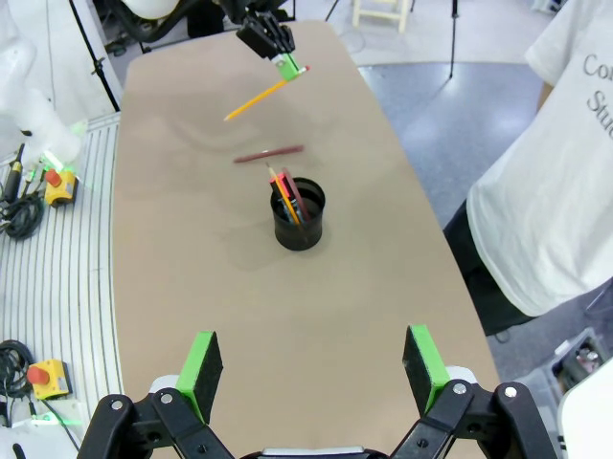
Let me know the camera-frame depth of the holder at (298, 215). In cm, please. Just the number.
54.5
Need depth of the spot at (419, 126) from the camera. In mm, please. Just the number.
2000
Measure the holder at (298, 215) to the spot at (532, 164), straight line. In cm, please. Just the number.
40.8
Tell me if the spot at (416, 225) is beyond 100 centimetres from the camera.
no
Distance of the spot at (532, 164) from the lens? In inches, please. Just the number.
19.6
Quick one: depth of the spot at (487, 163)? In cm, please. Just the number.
189.0
